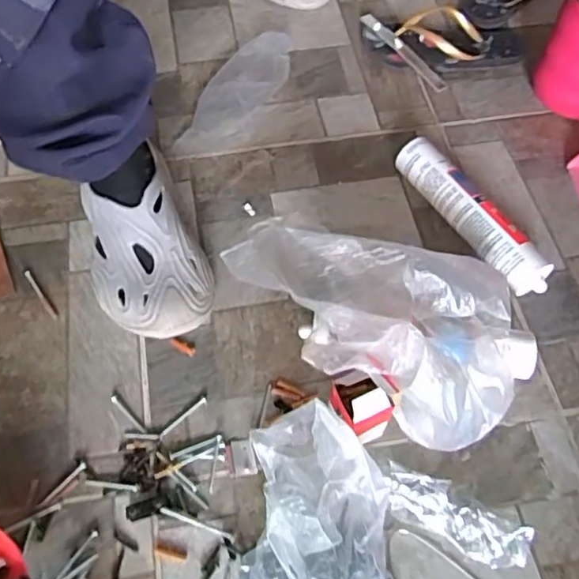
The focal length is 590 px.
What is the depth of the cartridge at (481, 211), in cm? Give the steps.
Edges: (405, 144), (545, 291)
Physical size: about 23.0 cm
Size in the image = sqrt((545 - 405)^2 + (291 - 144)^2) = 203 px
Depth = focal length * physical size / size in the image = 590 * 23.0 / 203 = 66.8 cm
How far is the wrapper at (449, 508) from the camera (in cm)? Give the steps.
Edges: (382, 471), (530, 552)
Physical size: about 14.7 cm
Size in the image = sqrt((530 - 382)^2 + (552 - 471)^2) = 169 px
Depth = focal length * physical size / size in the image = 590 * 14.7 / 169 = 51.3 cm
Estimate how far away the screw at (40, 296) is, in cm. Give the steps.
Edges: (24, 268), (56, 319)
Physical size: about 6.5 cm
Size in the image = sqrt((56 - 24)^2 + (319 - 268)^2) = 60 px
Depth = focal length * physical size / size in the image = 590 * 6.5 / 60 = 63.9 cm
